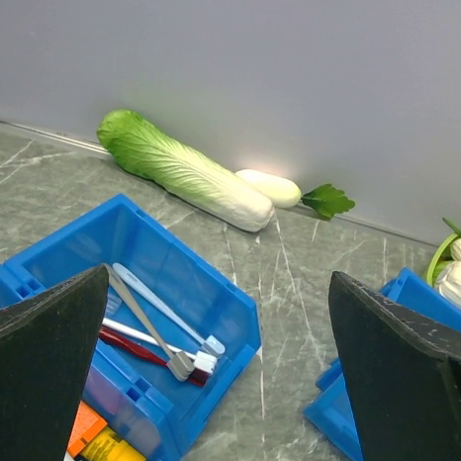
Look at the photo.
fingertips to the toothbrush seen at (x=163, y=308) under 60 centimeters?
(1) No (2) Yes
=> 2
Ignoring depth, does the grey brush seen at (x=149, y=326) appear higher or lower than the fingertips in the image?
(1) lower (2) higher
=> 1
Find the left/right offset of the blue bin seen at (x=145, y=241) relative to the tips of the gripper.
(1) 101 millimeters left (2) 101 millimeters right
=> 1
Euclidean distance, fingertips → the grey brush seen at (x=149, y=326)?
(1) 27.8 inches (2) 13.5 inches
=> 2
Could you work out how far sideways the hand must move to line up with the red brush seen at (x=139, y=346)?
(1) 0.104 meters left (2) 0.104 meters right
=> 1
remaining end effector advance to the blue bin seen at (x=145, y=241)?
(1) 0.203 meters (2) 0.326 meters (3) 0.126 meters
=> 1
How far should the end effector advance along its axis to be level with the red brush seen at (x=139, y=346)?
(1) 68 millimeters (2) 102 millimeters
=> 2
